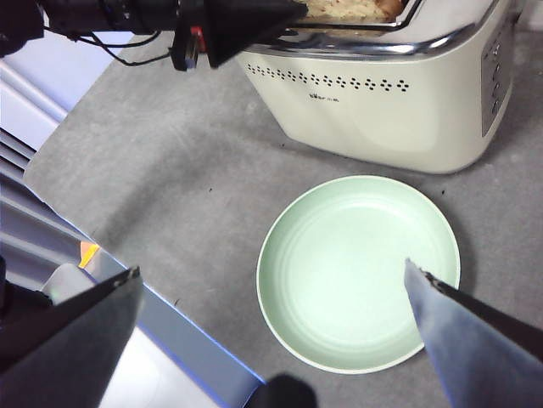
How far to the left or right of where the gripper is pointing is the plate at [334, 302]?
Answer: Something like 5.7 centimeters to the right.
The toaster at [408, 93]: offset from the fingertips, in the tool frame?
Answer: It's 10.3 centimeters to the right, 4.4 centimeters up and 19.7 centimeters forward in the gripper's frame.
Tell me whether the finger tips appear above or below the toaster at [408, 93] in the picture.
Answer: The finger tips appear below the toaster at [408, 93] in the picture.
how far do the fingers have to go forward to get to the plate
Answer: 20.7 centimeters more.
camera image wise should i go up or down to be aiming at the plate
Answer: Down, in its own frame.
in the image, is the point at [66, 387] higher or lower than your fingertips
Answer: In the image, the point at [66, 387] appears lower than the fingertips.
